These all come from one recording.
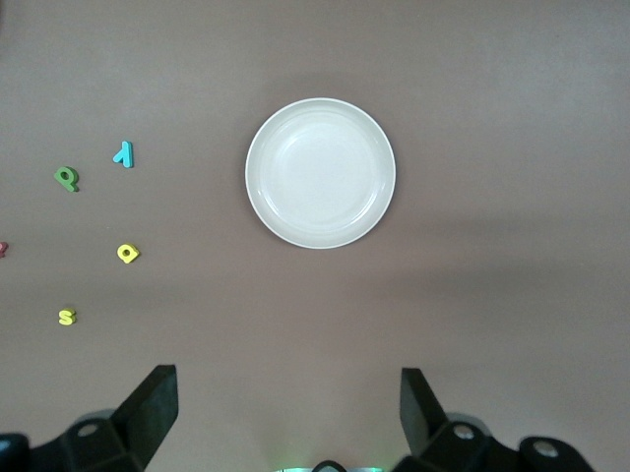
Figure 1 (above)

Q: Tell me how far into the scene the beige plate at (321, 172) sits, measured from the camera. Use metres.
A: 0.523 m
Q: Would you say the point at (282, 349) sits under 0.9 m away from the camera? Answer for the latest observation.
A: Yes
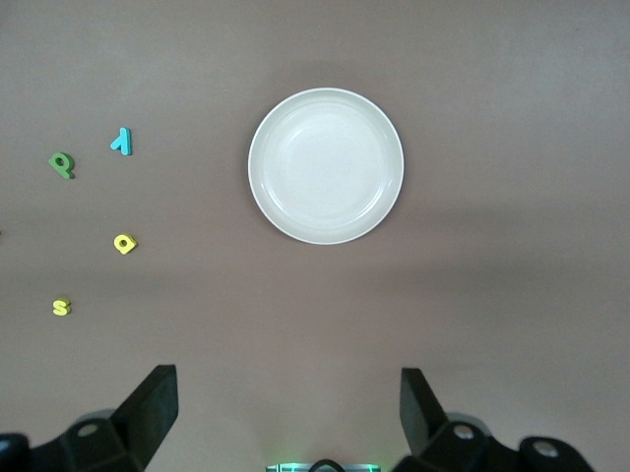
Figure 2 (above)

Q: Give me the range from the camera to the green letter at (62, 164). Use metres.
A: 0.509 m
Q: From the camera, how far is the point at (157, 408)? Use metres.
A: 0.132 m
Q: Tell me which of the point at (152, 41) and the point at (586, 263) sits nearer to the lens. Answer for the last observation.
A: The point at (152, 41)
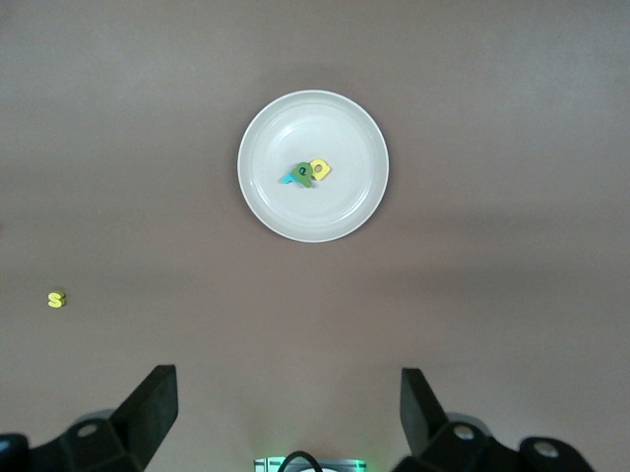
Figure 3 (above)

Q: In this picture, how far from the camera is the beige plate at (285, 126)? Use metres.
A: 0.505 m
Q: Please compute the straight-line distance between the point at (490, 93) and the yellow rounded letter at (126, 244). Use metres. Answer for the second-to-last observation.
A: 0.533 m
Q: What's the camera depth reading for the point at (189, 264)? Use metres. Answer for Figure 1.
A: 0.561 m
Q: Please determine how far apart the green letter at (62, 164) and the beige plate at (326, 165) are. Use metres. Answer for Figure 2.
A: 0.355 m
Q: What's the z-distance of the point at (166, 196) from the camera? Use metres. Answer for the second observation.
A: 0.521 m
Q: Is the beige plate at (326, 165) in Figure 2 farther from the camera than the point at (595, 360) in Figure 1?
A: No
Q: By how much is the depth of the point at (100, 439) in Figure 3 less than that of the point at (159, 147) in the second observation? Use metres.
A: 0.401 m
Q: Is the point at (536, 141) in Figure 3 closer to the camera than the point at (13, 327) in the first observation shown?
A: Yes
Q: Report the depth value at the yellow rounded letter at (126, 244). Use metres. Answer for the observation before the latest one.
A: 0.539 m
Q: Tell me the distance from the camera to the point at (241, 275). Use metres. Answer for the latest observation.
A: 0.569 m
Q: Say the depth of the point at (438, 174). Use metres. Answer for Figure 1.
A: 0.527 m
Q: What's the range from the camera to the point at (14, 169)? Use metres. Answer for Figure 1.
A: 0.526 m
